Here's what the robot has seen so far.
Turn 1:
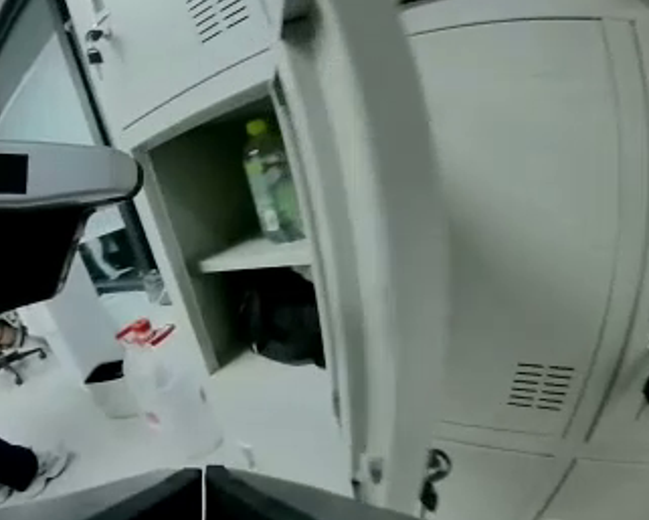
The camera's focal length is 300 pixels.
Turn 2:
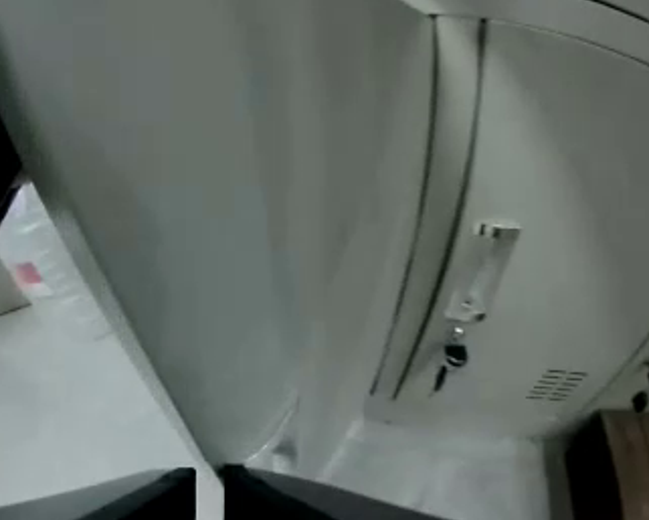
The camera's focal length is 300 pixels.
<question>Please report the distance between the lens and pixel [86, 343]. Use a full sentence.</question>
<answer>Seen from the camera, pixel [86, 343] lies at a depth of 556mm.</answer>
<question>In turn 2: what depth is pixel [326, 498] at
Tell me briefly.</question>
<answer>The camera is separated from pixel [326, 498] by 72mm.</answer>
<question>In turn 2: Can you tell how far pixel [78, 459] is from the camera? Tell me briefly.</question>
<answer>The z-distance from the camera to pixel [78, 459] is 334mm.</answer>
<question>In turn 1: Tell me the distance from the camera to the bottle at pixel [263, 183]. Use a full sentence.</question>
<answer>The camera's distance to the bottle at pixel [263, 183] comes out to 468mm.</answer>
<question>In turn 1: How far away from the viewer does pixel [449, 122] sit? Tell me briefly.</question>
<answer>The camera is separated from pixel [449, 122] by 281mm.</answer>
